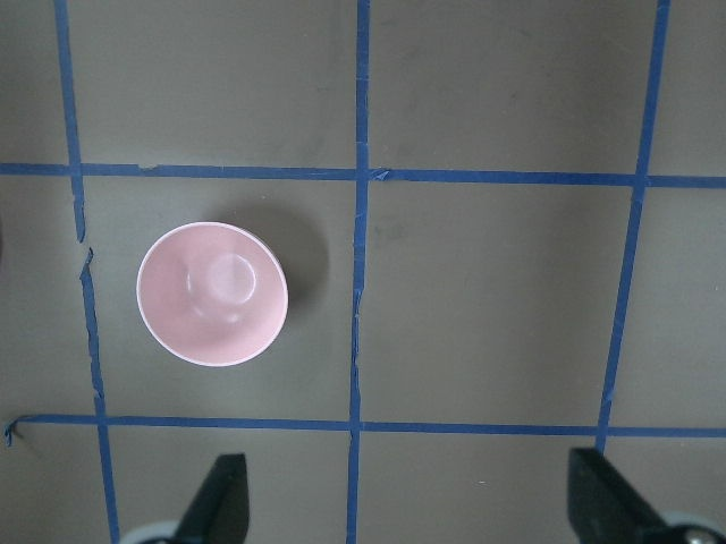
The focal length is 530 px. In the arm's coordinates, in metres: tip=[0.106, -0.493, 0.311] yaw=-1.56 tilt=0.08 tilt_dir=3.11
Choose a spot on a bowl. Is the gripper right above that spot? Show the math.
Bowl: at (210, 282)
Where the gripper would land: (382, 276)
Offset right in the picture ≈ -0.151 m
Offset up in the picture ≈ -0.002 m
Picture right, in the arm's axes = (cos(yaw), sin(yaw)) = (cos(-1.56), sin(-1.56)) = (0.011, -1.000)
Picture up, in the arm's axes = (-sin(yaw), cos(yaw)) = (1.000, 0.011)
Move = offset right × picture right + offset up × picture up = -0.151 × (0.011, -1.000) + (-0.002) × (1.000, 0.011) = (-0.004, 0.151) m
Goal = tip + move = (0.106, -0.493) + (-0.004, 0.151) = (0.102, -0.342) m
Distance to move = √((-0.004)² + 0.151²) = 0.151 m
Lined up (within 0.02 m)? 0.151 ≥ 0.02, so no
